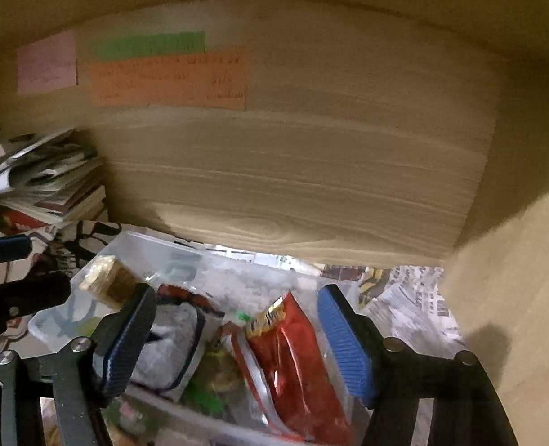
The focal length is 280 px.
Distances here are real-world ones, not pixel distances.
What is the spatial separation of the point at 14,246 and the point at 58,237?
0.147 m

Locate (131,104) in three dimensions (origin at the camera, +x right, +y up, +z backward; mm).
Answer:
(-174, 149, -287)

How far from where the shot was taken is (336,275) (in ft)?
1.167

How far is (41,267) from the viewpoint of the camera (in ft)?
0.845

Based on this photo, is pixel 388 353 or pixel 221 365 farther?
pixel 221 365

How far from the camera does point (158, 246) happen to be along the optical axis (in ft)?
0.962

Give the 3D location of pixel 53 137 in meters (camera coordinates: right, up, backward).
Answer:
(-0.267, 0.106, -0.247)

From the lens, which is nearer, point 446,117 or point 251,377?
point 251,377

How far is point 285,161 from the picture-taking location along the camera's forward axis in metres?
0.314

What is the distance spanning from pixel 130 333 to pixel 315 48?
0.288m

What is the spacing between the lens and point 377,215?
1.105 ft

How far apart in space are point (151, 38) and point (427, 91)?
1.041ft

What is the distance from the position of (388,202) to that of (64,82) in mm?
468

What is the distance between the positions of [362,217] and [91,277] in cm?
30.9

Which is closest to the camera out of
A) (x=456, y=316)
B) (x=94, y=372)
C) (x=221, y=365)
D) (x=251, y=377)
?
(x=94, y=372)

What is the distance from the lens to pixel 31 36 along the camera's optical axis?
0.210 meters

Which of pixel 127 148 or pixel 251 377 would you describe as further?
pixel 127 148

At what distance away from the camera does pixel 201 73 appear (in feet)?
0.873

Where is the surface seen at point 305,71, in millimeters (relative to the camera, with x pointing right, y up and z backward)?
(37, 157, -258)

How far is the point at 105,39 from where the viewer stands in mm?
238

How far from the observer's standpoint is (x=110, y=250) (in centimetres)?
25.6

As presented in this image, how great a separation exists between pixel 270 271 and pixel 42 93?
1.441 ft

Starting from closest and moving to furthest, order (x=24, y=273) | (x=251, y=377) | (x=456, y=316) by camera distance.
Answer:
(x=251, y=377) → (x=24, y=273) → (x=456, y=316)
